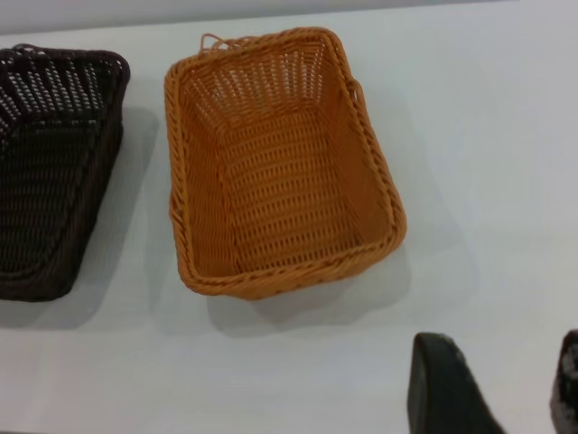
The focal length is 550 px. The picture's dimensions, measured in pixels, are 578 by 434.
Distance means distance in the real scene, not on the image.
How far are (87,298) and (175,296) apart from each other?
9.1cm

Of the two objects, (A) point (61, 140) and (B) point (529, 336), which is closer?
(B) point (529, 336)

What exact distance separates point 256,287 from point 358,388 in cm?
12.2

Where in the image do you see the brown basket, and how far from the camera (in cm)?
[280,163], 59.4 cm

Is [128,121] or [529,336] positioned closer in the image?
[529,336]

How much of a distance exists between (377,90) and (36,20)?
49.5 centimetres

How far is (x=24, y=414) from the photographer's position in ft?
1.622

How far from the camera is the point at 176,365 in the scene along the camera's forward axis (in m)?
0.500

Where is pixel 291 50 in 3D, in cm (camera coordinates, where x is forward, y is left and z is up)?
(58.4, -0.8, 18.2)

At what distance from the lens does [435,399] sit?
10.3 centimetres

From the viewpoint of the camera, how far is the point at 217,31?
2.413ft

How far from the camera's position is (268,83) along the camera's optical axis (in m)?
0.611

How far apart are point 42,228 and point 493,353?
46.6cm

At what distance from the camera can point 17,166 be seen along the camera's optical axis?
2.125 feet

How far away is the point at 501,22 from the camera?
66.9cm

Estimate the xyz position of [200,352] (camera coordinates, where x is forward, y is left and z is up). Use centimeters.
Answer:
(50.4, 7.7, -11.9)

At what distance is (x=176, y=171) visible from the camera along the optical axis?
0.500m
